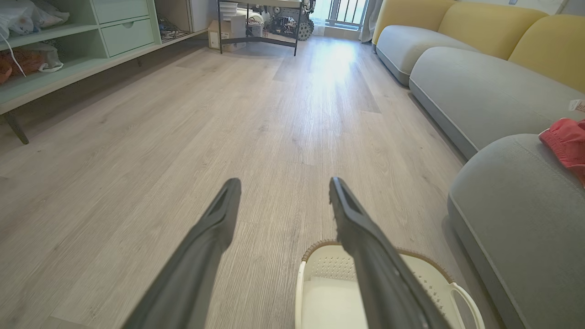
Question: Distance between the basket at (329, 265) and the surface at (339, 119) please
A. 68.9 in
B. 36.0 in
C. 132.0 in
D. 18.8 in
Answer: B

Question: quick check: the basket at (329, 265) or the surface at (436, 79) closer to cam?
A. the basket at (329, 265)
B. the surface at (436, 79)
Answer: A

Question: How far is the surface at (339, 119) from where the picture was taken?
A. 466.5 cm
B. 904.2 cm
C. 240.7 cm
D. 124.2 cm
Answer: D

